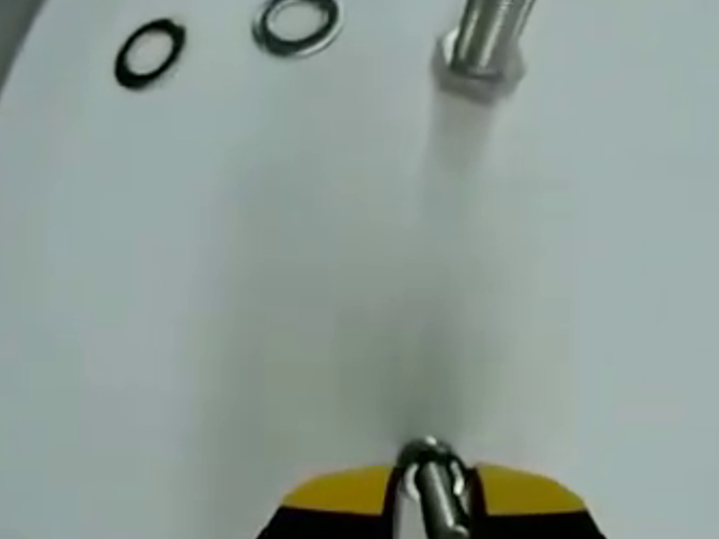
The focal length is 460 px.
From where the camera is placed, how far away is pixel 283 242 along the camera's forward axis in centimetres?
14.9

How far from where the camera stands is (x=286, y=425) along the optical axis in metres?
0.142

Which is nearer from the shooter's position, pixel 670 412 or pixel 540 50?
pixel 670 412

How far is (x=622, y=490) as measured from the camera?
5.14 inches

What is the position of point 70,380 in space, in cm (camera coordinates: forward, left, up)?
(14.8, 11.4, -4.3)

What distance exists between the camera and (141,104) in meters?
0.160

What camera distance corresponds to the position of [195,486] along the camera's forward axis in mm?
141

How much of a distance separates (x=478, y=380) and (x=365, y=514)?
71 millimetres

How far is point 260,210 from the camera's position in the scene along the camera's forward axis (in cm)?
15.1

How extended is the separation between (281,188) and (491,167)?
0.071m

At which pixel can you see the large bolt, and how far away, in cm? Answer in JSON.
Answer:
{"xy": [493, 3], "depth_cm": 10.7}

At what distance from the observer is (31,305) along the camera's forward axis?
6.03 inches

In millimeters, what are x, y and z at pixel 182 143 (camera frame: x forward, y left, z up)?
(156, 67, 46)

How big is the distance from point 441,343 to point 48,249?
6.22 inches

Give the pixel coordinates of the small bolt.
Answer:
(439, 496)

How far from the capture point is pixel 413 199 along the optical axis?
0.487 feet

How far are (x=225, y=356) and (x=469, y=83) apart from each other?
125mm
